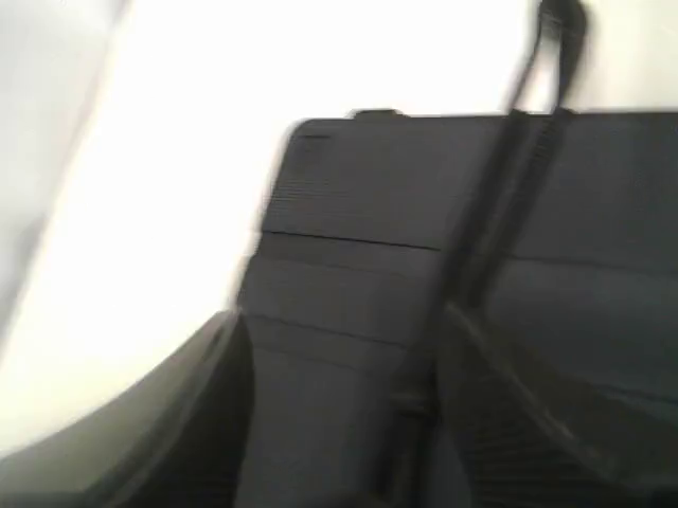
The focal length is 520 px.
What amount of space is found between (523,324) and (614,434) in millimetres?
106

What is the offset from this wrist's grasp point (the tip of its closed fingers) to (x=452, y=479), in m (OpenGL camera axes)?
(0.034, -0.046, -0.043)

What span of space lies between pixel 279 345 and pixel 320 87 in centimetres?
17.7

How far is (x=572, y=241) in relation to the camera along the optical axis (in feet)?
0.55

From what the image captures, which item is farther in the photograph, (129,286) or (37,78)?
(37,78)

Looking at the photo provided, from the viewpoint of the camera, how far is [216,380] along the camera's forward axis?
9.4 cm

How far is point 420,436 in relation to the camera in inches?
6.75

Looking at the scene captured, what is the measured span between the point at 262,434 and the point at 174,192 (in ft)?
0.65

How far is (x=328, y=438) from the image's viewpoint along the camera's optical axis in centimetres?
18.5

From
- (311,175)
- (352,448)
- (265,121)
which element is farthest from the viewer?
(265,121)

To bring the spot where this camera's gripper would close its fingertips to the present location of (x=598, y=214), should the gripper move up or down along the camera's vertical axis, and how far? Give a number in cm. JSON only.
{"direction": "up", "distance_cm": 3.7}

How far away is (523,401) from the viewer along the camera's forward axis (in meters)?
0.07

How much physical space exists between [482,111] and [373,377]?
152 mm

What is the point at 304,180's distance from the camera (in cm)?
23.0

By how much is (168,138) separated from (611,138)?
289mm

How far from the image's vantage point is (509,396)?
7.6 centimetres

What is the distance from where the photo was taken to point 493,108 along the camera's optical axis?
0.27m

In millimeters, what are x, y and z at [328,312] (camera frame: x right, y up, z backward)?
(-3, -32, -202)

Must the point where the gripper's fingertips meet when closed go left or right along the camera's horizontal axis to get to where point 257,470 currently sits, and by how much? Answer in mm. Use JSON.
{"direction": "left", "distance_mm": 31}

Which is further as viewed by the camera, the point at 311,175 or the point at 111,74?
the point at 111,74

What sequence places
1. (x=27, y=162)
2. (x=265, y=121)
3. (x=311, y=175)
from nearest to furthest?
(x=311, y=175) < (x=265, y=121) < (x=27, y=162)

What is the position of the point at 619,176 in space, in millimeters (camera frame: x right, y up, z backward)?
(90, 17, -167)

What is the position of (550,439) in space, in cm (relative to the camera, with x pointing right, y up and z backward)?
(2.5, -2.5, -6.3)

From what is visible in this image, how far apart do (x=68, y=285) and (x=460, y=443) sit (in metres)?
0.33

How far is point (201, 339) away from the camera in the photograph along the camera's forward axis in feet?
0.33

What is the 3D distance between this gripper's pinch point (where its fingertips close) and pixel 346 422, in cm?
7.4

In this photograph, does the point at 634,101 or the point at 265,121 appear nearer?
the point at 634,101
